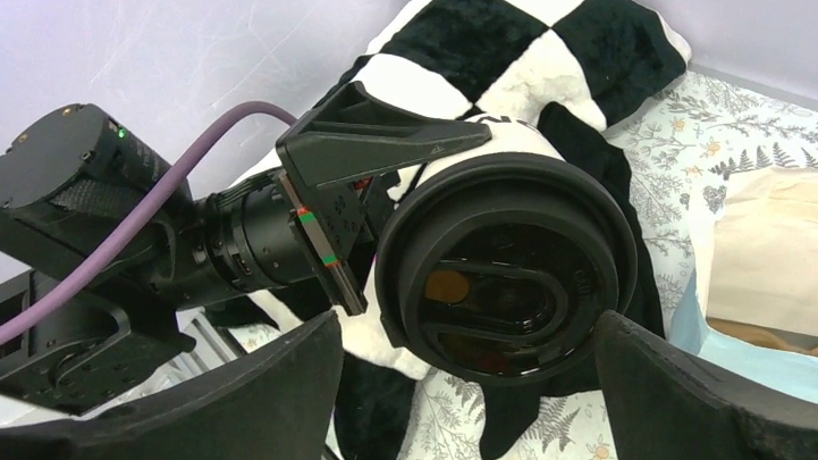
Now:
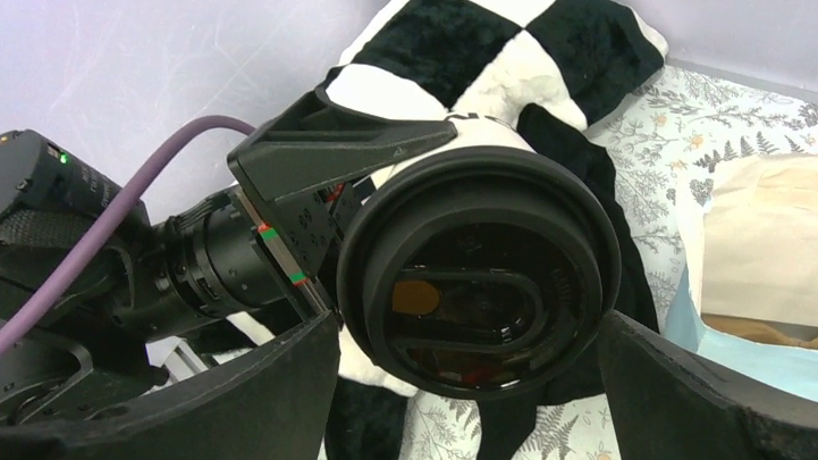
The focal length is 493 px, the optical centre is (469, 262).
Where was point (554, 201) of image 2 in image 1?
[579, 204]
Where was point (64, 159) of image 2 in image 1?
[121, 134]
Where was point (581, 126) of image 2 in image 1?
[600, 127]
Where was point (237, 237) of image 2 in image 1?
[273, 218]
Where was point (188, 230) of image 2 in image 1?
[227, 207]
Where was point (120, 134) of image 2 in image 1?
[154, 110]
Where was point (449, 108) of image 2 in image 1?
[474, 103]
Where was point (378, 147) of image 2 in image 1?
[417, 143]
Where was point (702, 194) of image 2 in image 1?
[715, 201]
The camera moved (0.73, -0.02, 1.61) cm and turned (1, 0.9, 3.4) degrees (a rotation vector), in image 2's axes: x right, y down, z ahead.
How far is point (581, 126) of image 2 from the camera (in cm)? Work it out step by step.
In image 1: (600, 127)
Lens distortion: small
With the camera's turn undone = (600, 127) rotated by (-1, -0.9, -3.4) degrees = (583, 129)
Shift in y = 129 - 126 = 3 px, too small to triangulate
Estimated depth: about 60.8 cm
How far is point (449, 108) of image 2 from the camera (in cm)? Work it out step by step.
In image 1: (474, 103)
Lens distortion: small
With the camera's turn undone = (474, 103) rotated by (-1, -0.9, -3.4) degrees = (457, 113)
Shift in x = 457 - 449 = 8 px, too small to triangulate
Estimated depth: about 51.2 cm
